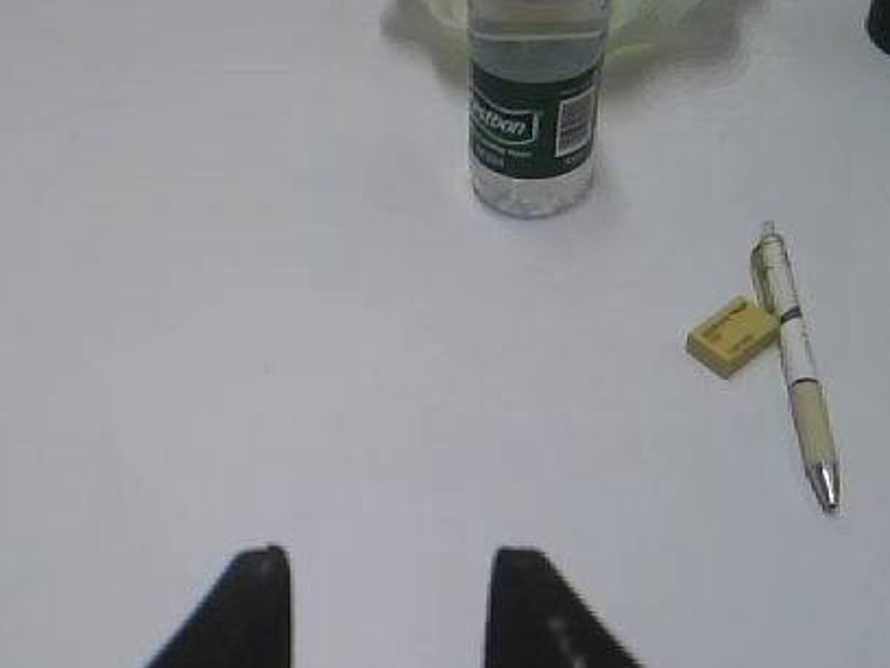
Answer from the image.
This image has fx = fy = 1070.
Where does the bottle @ (537, 62) sit relative to the end effector, in its frame, along all three axes? right 0.068 meters, up 0.021 meters, forward 0.354 meters
remaining end effector advance to the eraser @ (731, 337)? 0.307 meters
How far do the arm's fingertips sit from the pale pen @ (799, 367)? 0.357 meters
left or right for the eraser @ (731, 337) right
